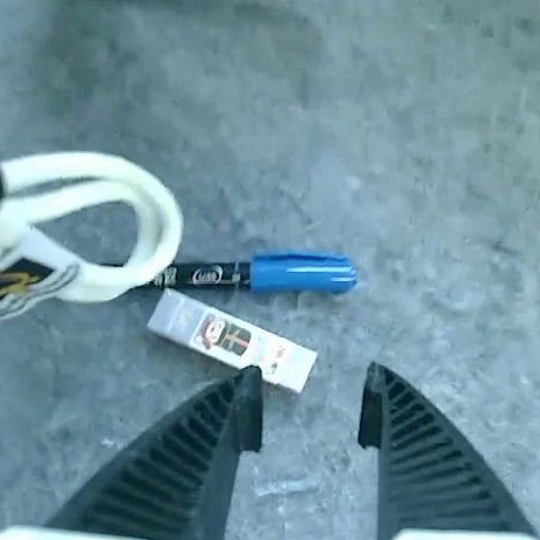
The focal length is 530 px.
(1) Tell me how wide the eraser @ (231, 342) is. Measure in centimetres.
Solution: About 1.6 centimetres.
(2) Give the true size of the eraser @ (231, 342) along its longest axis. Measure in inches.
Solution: About 2.4 inches.
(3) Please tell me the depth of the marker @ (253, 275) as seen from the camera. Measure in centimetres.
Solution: About 20.4 centimetres.
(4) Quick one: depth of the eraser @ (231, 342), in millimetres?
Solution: About 193 millimetres.
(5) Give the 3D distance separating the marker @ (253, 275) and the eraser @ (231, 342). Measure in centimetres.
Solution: About 2.8 centimetres.
